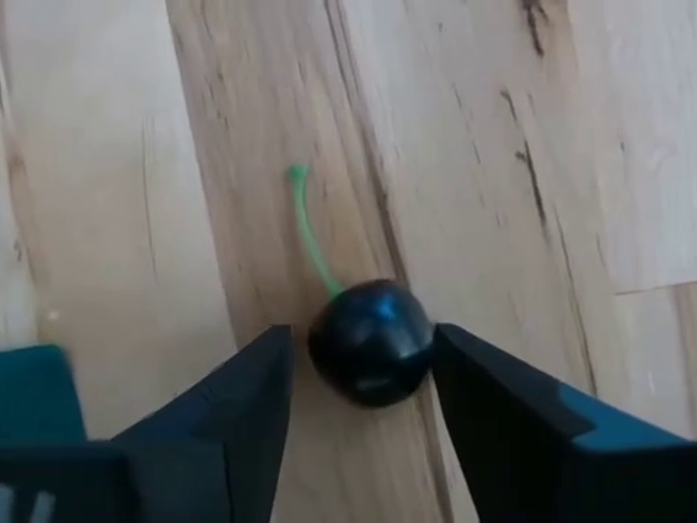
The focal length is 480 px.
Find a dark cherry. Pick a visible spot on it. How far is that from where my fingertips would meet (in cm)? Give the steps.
Where the fingertips would meet: pixel (369, 345), depth: about 10.9 cm
Dark cherry: pixel (371, 349), depth: about 9.3 cm
Ahead = object depth - fingertip depth = 9.3 - 10.9 = -1.6 cm
Right of the fingertips: about -0.1 cm
Down from the fingertips: about -0.2 cm
Distance = sqrt(ahead^2 + right^2 + down^2) = sqrt((-1.6)^2 + (-0.1)^2 + (-0.2)^2) = 1.6 cm
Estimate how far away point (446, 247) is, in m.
0.102
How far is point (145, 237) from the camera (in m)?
0.109
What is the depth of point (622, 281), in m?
0.099
